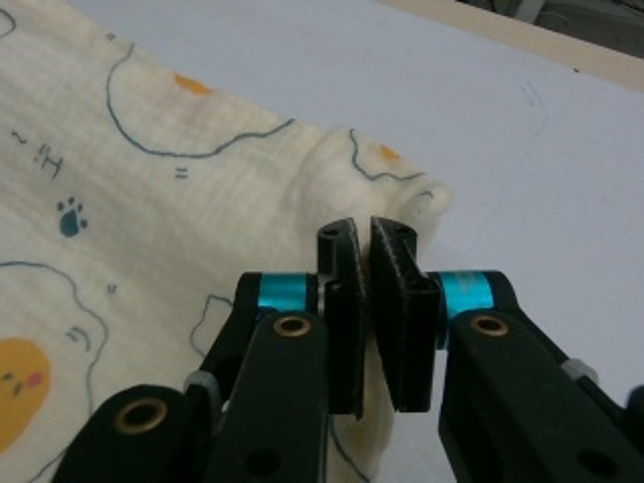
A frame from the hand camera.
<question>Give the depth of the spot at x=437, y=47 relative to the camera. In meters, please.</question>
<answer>Depth: 0.251 m.</answer>
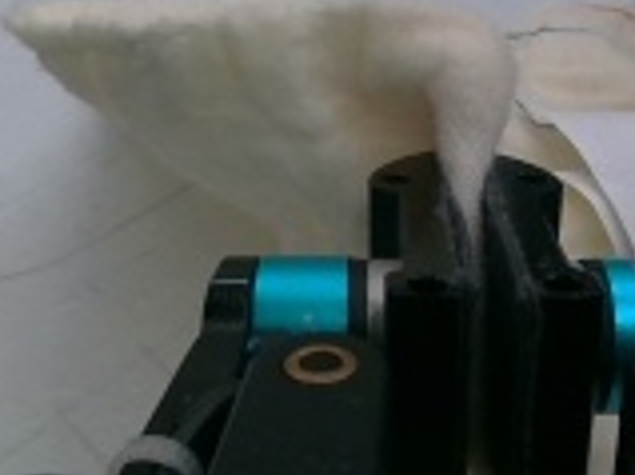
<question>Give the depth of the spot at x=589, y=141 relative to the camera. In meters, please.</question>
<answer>Depth: 0.139 m.</answer>
